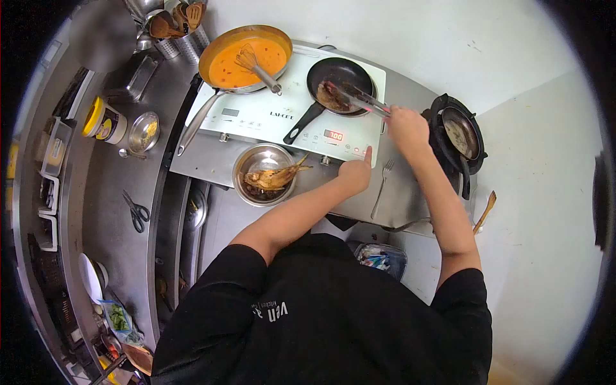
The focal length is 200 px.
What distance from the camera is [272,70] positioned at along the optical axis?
0.48m

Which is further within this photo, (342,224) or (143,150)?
(342,224)

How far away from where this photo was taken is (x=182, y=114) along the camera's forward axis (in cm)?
58.6

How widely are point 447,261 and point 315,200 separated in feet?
0.94

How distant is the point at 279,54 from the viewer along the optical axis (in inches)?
18.94

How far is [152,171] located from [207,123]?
0.32 meters

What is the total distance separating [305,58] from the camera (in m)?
0.53

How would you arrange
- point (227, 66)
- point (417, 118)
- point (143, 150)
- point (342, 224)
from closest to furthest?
point (417, 118), point (227, 66), point (143, 150), point (342, 224)

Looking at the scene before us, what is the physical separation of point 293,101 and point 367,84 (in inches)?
9.89

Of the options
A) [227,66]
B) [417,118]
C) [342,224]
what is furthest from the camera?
[342,224]

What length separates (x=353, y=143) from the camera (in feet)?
1.76

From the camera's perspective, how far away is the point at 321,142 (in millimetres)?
524

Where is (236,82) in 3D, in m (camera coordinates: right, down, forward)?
(-0.209, -0.347, 0.475)

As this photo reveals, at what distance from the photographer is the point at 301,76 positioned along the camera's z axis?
0.52 metres

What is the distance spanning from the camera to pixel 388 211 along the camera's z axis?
67.6 cm

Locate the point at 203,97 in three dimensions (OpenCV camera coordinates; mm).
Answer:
(-320, -319, 486)

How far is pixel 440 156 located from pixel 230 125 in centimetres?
66.0

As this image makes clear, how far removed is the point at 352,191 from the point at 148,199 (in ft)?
2.30

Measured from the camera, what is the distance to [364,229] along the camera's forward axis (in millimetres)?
1420

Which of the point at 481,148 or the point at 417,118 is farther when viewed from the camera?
the point at 481,148

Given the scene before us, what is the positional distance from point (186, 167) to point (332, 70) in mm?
557

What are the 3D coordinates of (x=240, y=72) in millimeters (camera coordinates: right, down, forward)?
(-201, -387, 477)

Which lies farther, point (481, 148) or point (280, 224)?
point (481, 148)
